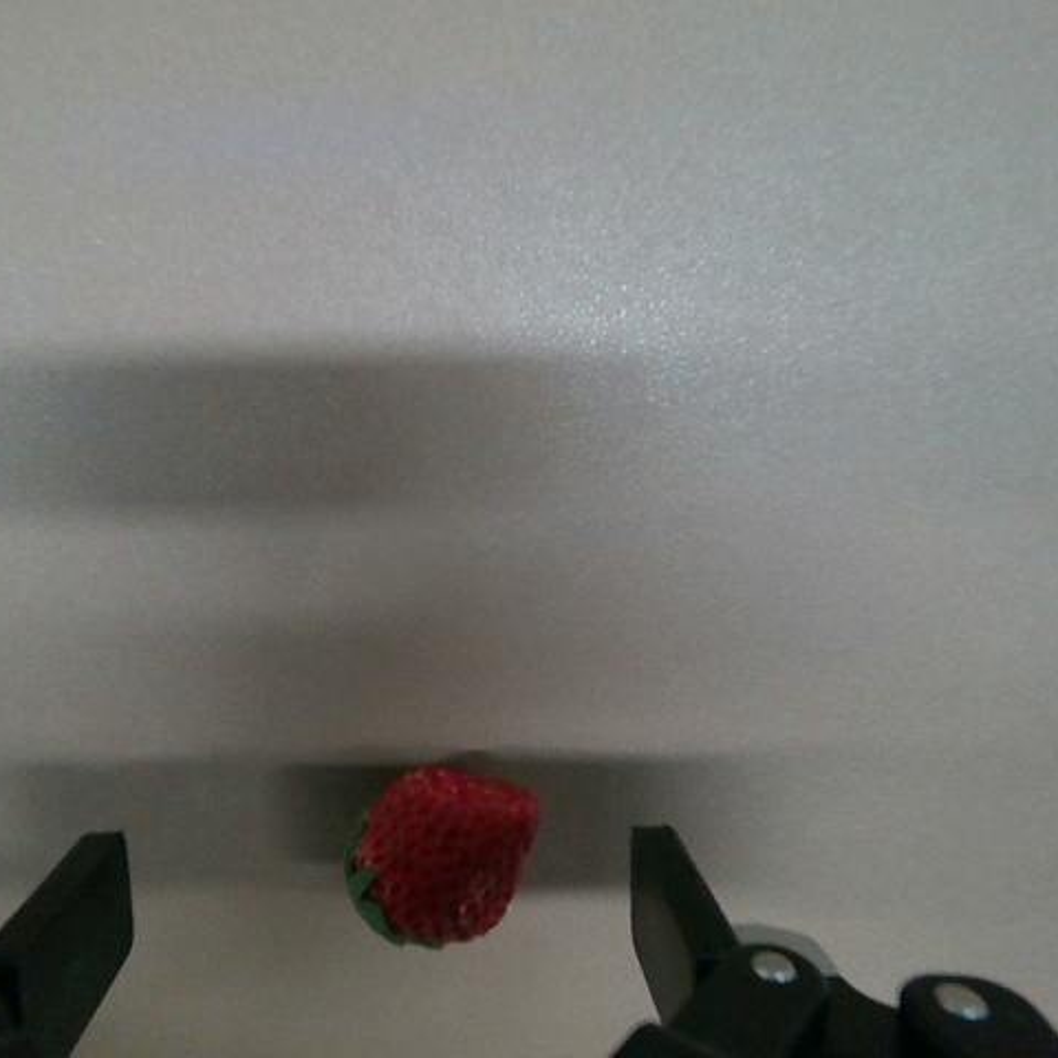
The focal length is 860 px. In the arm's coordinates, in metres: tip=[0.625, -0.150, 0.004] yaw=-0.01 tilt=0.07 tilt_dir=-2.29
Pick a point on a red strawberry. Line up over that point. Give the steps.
Red strawberry: pixel (439, 854)
Spot straight below the gripper: (381, 842)
Offset right in the image ≈ 0.012 m
Offset up in the image ≈ 0.006 m
Image right, in the arm's axes = (cos(yaw), sin(yaw)) = (cos(-0.01), sin(-0.01)) = (1.000, -0.010)
Image up, in the arm's axes = (-sin(yaw), cos(yaw)) = (0.010, 1.000)
Move = offset right × image right + offset up × image up = 0.012 × (1.000, -0.010) + 0.006 × (0.010, 1.000) = (0.012, 0.006) m
Goal = tip + move = (0.625, -0.150) + (0.012, 0.006) = (0.637, -0.144) m
Distance to move = √(0.012² + 0.006²) = 0.013 m
Lined up already (within 0.02 m)? 0.013 < 0.02, so yes
